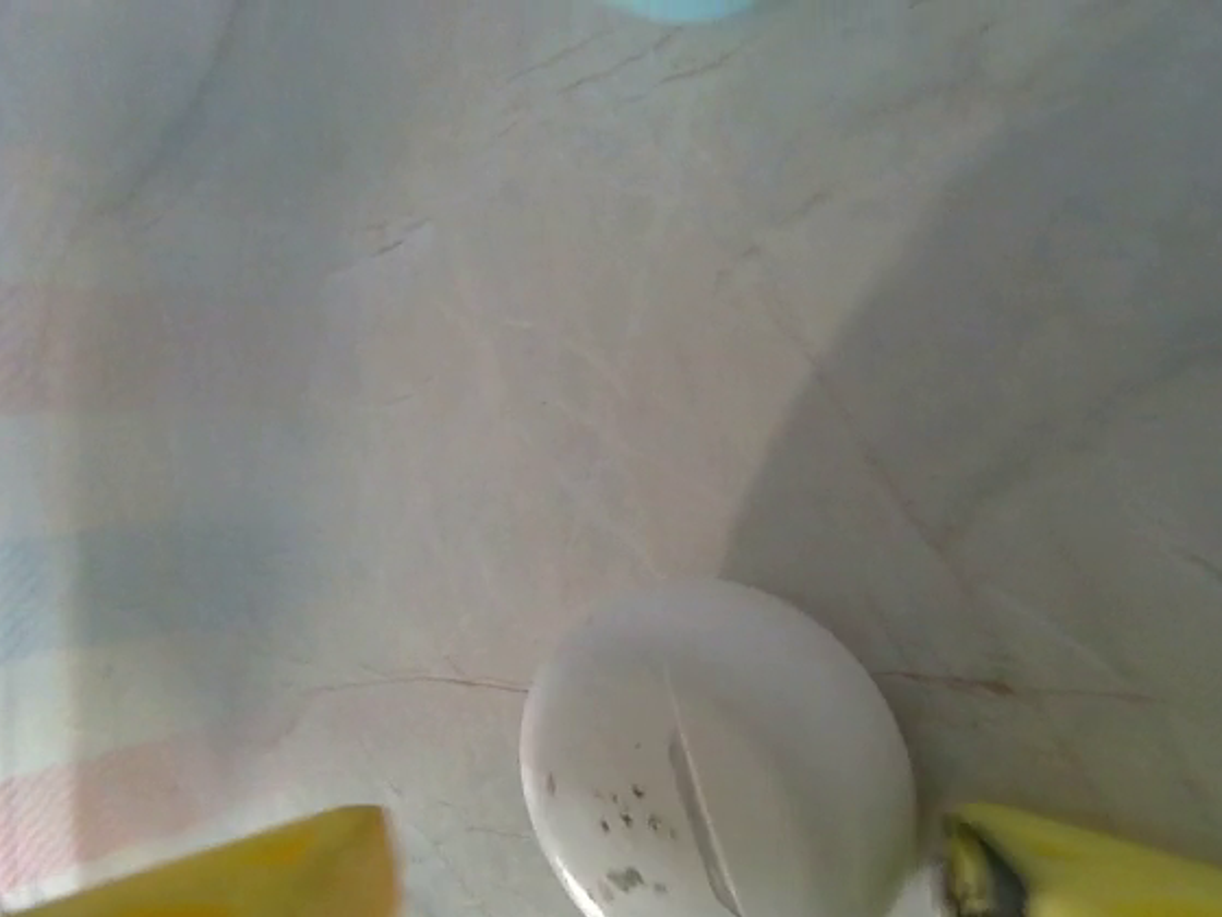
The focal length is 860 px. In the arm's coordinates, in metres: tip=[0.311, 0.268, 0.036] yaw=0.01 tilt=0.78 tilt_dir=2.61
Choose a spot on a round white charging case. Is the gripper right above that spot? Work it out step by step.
Round white charging case: pixel (719, 773)
Spot straight below the gripper: (666, 850)
Offset right in the image ≈ 0.008 m
Offset up in the image ≈ 0.011 m
Image right, in the arm's axes = (cos(yaw), sin(yaw)) = (cos(0.01), sin(0.01)) = (1.000, 0.010)
Image up, in the arm's axes = (-sin(yaw), cos(yaw)) = (-0.010, 1.000)
Move = offset right * image right + offset up * image up = 0.008 * (1.000, 0.010) + 0.011 * (-0.010, 1.000) = (0.008, 0.011) m
New position = tip + move = (0.311, 0.268) + (0.008, 0.011) = (0.319, 0.279) m
Length of the move = sqrt(0.008^2 + 0.011^2) = 0.014 m
Lined up (within 0.02 m)? 0.014 < 0.02, so yes
